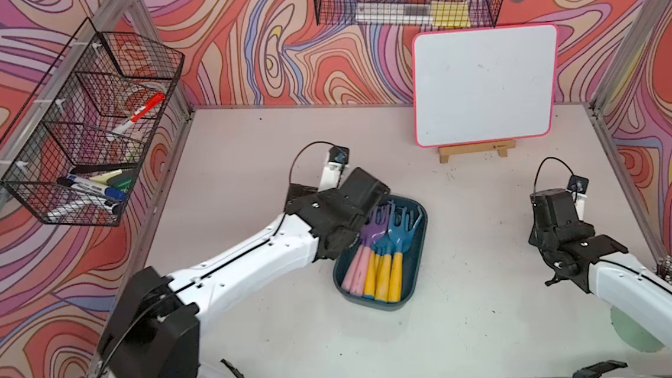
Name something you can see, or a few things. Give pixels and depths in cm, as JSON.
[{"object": "blue rake yellow handle", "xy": [401, 233], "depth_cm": 90.8}, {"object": "pink framed whiteboard", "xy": [481, 84], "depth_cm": 103.6}, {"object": "wooden easel stand", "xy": [444, 152], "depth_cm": 107.8}]
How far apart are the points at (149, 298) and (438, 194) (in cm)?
76.2
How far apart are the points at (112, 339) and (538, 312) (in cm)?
74.0
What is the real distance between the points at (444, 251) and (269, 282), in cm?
51.3
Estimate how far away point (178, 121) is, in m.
1.251
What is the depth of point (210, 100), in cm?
125.2
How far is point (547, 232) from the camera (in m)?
0.698
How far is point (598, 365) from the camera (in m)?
0.690
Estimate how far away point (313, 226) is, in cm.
57.0
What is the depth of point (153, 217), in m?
1.067
